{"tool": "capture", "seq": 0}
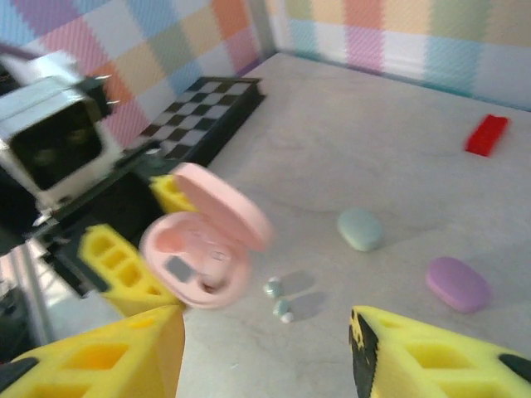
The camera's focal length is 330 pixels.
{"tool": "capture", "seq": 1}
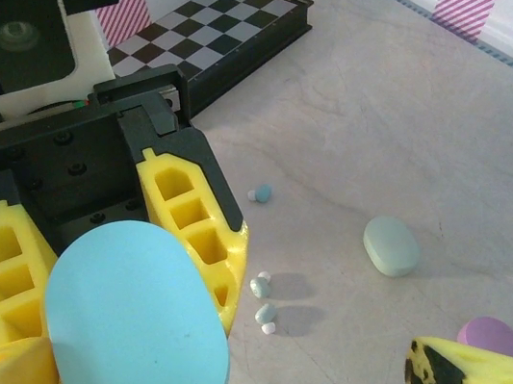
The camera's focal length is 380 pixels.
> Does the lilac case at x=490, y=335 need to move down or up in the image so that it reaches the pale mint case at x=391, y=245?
Up.
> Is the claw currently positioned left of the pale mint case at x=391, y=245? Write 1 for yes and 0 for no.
1
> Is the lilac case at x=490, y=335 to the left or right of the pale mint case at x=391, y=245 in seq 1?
Right.
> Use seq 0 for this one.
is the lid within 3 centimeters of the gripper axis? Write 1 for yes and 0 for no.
1
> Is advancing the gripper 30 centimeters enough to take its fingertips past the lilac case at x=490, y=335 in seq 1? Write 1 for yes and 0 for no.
1
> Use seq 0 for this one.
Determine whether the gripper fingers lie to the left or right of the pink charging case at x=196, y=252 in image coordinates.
Right.
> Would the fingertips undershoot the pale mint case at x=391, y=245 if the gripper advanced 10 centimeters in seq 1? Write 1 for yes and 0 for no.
1
